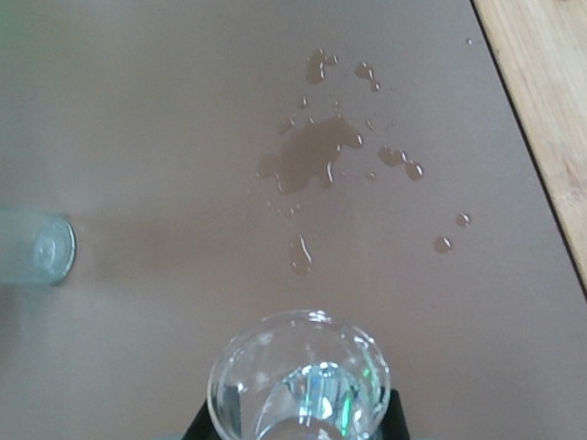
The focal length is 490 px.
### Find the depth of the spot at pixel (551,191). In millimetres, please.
290 mm

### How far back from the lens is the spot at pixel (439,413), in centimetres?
31.5 cm

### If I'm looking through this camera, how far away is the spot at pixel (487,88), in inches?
13.2 in

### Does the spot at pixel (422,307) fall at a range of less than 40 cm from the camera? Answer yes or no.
yes

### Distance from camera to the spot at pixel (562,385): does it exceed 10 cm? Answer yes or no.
yes

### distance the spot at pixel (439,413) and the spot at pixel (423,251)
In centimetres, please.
11.1 cm

